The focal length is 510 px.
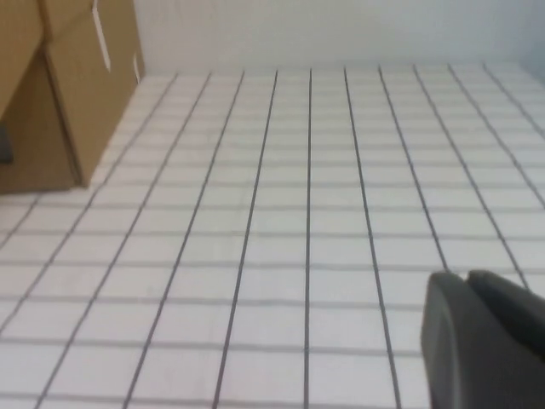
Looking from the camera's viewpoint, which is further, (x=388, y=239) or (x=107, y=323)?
(x=388, y=239)

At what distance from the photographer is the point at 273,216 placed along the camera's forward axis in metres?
0.416

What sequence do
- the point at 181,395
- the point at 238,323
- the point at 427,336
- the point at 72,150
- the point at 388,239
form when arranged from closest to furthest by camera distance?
the point at 427,336 → the point at 181,395 → the point at 238,323 → the point at 388,239 → the point at 72,150

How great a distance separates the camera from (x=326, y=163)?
1.601 feet

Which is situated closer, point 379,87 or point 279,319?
point 279,319

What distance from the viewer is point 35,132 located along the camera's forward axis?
425 millimetres

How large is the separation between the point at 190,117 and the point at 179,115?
1.6 centimetres

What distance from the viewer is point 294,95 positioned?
0.640 m

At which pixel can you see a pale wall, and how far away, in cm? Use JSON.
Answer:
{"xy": [341, 33], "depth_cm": 68.3}

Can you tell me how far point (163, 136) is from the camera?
554 mm

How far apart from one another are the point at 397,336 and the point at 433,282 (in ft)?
0.667

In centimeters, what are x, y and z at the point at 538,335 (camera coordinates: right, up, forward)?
(4.3, -2.0, 8.2)

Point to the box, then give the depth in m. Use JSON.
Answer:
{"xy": [85, 76], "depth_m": 0.470}

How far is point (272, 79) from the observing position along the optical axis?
0.689 meters

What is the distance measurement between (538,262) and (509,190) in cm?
9.6

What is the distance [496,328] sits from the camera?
8.3 cm

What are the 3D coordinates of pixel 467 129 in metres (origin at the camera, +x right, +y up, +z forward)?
(0.208, 0.084, 0.535)

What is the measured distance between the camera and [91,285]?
0.355 meters

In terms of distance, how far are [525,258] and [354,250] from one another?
0.381 feet
